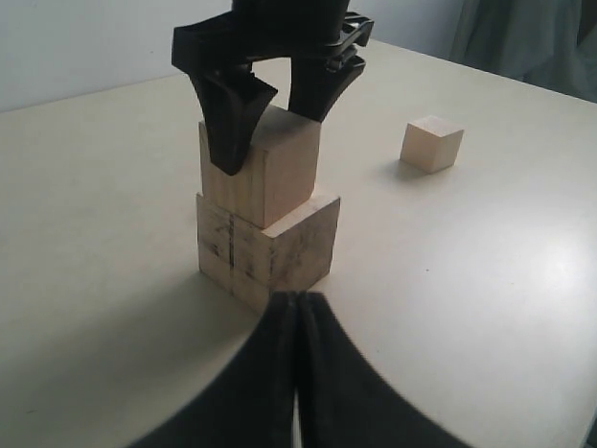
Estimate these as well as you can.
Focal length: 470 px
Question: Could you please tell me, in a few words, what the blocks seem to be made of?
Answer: Light, unpainted wood

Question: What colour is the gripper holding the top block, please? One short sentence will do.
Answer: The gripper is black.

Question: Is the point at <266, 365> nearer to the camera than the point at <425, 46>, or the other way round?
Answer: The point at <266, 365>.

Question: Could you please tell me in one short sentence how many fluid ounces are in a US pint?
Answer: There are 16 US fluid ounces in a US pint.

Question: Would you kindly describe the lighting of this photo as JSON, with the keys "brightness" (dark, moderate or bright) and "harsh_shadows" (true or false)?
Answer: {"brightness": "moderate", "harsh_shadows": false}

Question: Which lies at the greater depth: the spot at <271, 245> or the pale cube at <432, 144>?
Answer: The pale cube.

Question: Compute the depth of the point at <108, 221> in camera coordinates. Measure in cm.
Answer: Approx. 45.1 centimeters.

